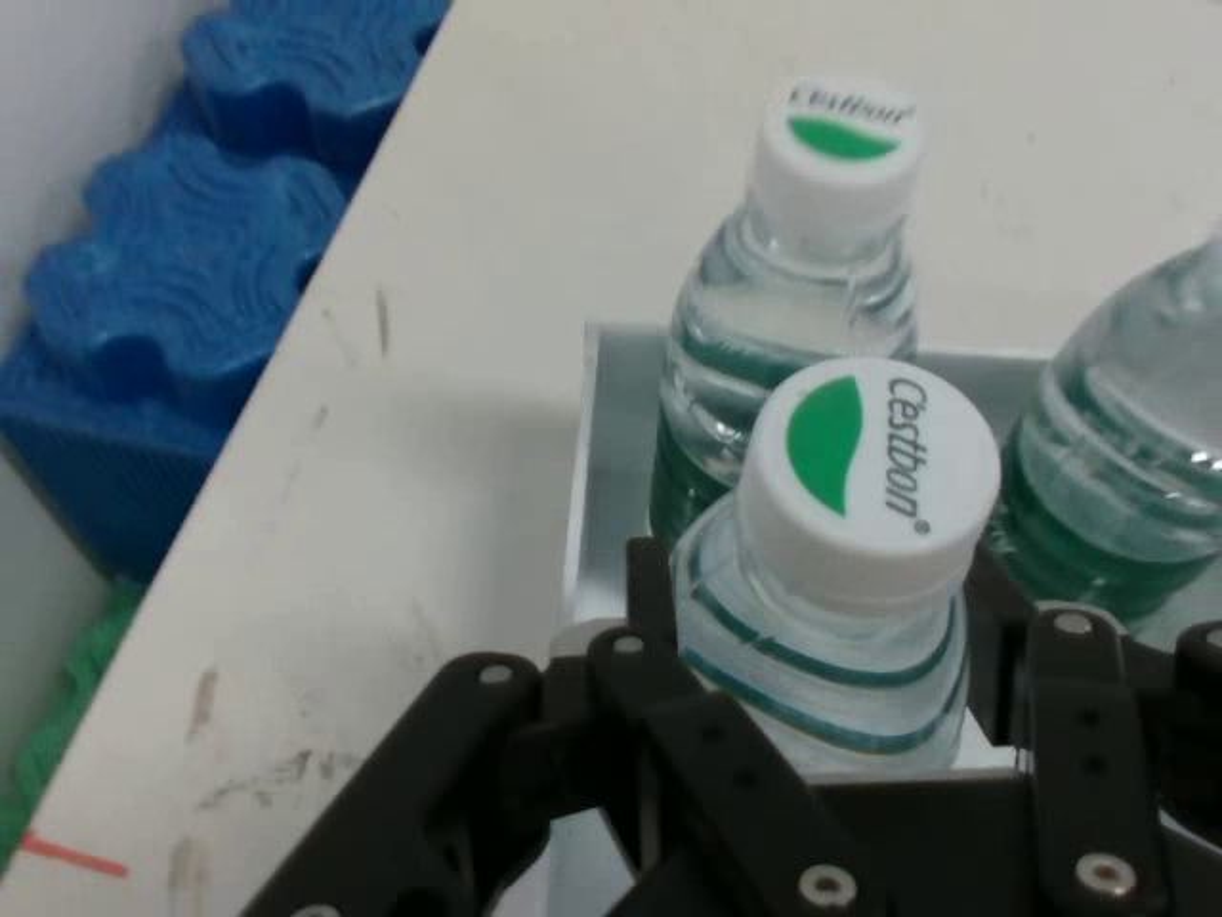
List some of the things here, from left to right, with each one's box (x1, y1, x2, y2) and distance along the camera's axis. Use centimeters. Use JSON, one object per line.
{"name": "blue plastic block", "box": [0, 332, 225, 583], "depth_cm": 51.7}
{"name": "blue plastic block", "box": [27, 134, 346, 428], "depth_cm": 48.4}
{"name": "blue plastic block", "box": [181, 0, 449, 172], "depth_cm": 54.5}
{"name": "grey tray", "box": [548, 325, 1044, 917], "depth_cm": 39.2}

